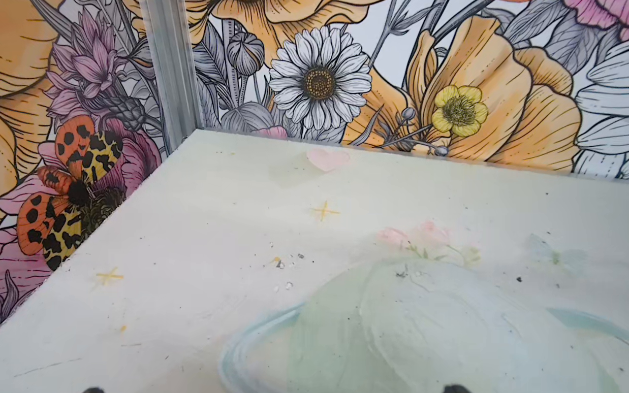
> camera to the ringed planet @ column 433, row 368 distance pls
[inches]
8.7 in
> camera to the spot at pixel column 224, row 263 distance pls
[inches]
10.9 in
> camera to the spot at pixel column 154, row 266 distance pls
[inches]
10.6 in
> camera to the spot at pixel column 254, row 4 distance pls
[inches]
16.1 in
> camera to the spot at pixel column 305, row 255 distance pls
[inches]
11.4 in
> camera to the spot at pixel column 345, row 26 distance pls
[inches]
15.9 in
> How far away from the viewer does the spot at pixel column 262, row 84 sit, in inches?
18.0 in
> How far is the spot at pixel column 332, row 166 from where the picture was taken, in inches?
15.7 in
